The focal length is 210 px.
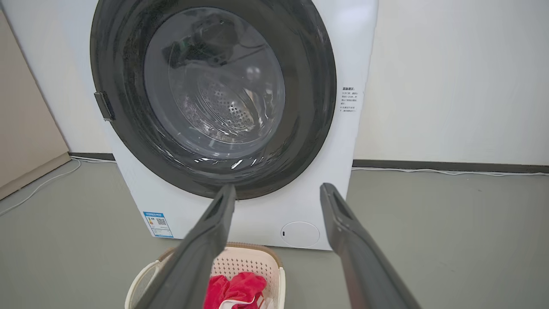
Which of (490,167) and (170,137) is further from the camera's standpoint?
(490,167)

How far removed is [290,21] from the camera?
14.04 inches

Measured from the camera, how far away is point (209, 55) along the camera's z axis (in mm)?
454

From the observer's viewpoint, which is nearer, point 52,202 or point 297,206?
point 297,206

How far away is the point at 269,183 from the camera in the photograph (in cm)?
52.6

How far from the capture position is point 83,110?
1.136m

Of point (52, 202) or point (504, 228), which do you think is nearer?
point (504, 228)

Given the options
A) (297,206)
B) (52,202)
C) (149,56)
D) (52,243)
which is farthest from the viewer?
(52,202)

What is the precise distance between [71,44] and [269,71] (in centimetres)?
41.4

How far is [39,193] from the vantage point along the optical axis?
3.447 feet

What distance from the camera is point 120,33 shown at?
39.3 centimetres

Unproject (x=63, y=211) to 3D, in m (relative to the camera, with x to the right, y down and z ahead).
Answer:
(-0.958, 0.185, 0.918)

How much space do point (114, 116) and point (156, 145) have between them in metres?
0.106

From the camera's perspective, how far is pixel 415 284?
0.558 metres

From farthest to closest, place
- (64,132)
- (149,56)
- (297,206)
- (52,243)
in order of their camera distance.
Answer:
(64,132) → (52,243) → (297,206) → (149,56)

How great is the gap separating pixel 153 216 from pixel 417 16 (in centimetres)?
118.9

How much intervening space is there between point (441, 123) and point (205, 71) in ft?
3.548

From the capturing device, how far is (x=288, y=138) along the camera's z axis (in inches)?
18.56

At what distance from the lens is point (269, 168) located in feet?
1.663

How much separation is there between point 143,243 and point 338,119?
76.8 cm

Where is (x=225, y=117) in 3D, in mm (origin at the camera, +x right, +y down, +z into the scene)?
(-122, -132, 524)

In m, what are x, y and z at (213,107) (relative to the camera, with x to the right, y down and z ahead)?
(-0.150, -0.154, 0.517)

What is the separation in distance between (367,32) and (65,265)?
42.43 inches
